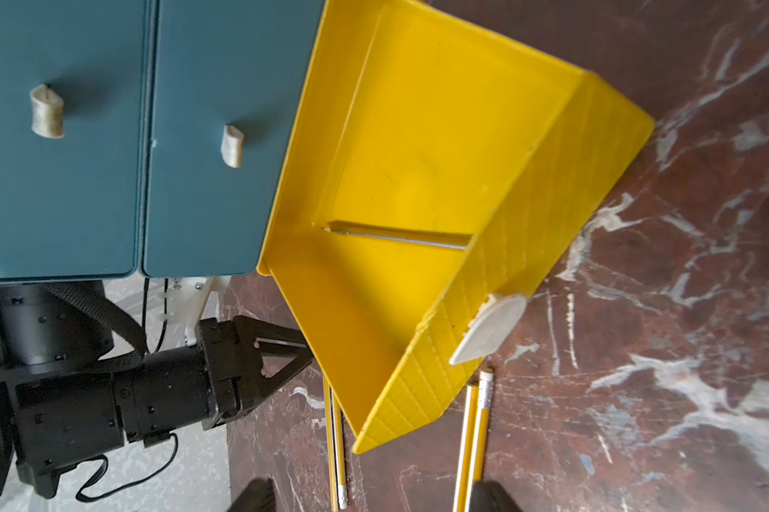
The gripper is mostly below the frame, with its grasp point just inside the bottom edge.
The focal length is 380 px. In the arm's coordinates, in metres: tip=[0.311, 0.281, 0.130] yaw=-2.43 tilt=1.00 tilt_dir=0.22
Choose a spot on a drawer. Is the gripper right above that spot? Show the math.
Drawer: at (17, 18)
Spot straight below the gripper: (598, 394)
Gap right in the picture ≈ -0.124 m
Gap up in the picture ≈ 0.140 m
Picture right, in the arm's axes = (cos(yaw), sin(yaw)) = (cos(-2.43), sin(-2.43)) = (-0.757, -0.653)
Picture up, in the arm's axes = (-sin(yaw), cos(yaw)) = (0.653, -0.757)
Move = gap right · picture right + gap up · picture up = -0.124 · (-0.757, -0.653) + 0.140 · (0.653, -0.757) = (0.185, -0.025) m
Target = tip + move = (0.311, 0.281) + (0.185, -0.025) = (0.496, 0.256) m
Length of the move = √(0.185² + (-0.025)²) = 0.187 m
Lined up (within 0.02 m)? 0.187 ≥ 0.02, so no
